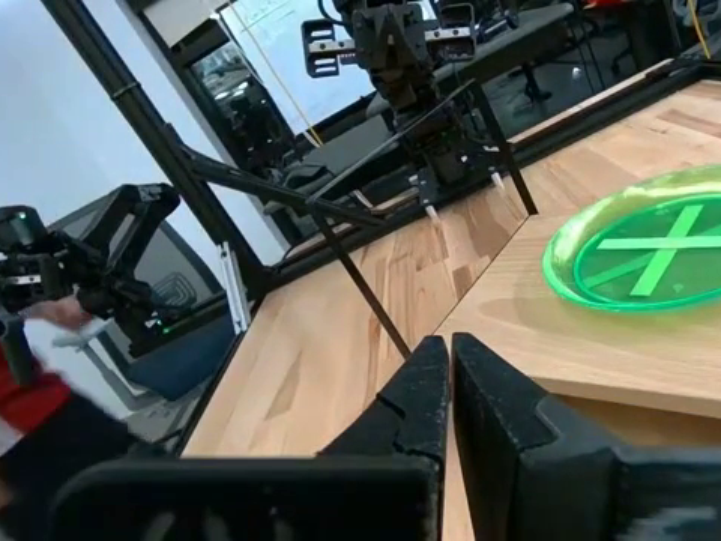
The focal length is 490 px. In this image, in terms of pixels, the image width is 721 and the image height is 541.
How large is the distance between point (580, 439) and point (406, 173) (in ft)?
3.351

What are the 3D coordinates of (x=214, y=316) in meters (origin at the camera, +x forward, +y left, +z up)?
(0.861, 0.249, -0.079)

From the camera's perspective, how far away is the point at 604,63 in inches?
128.36

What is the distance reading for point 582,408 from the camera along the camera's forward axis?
28.0 cm

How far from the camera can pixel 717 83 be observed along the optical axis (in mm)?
603

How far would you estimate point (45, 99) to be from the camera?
2.815 metres

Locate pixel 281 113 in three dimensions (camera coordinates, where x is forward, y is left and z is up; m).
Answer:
(3.441, 0.538, 1.090)

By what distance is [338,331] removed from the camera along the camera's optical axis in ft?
1.859

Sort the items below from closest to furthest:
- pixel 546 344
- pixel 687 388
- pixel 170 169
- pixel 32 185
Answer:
pixel 687 388
pixel 546 344
pixel 170 169
pixel 32 185

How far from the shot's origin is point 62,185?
112.58 inches

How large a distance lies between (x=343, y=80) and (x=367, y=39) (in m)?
2.934

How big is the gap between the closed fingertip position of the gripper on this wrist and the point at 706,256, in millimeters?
250

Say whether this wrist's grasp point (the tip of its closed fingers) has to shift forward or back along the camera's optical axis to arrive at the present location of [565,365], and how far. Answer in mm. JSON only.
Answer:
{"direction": "forward", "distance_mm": 157}

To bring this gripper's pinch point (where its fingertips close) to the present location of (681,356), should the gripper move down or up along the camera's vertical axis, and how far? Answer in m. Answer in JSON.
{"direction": "down", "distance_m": 0.024}

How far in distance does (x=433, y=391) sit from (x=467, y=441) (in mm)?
16

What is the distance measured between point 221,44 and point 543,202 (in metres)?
3.320

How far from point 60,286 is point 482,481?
0.774m

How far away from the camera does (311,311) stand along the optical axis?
65.9cm

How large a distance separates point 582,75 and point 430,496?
3.924 m

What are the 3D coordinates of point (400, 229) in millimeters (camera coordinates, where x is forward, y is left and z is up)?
(761, -64, 64)

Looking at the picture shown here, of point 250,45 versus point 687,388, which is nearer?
point 687,388

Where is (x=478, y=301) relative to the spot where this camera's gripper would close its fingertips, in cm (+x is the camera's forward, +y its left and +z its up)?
(26.1, -7.1, -0.5)

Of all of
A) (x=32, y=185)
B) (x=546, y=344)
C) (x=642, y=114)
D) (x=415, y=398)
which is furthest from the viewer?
(x=32, y=185)

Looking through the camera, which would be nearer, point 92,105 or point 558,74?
point 92,105

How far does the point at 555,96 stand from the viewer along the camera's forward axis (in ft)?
11.320

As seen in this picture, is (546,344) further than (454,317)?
No

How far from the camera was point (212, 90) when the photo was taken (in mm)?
3499
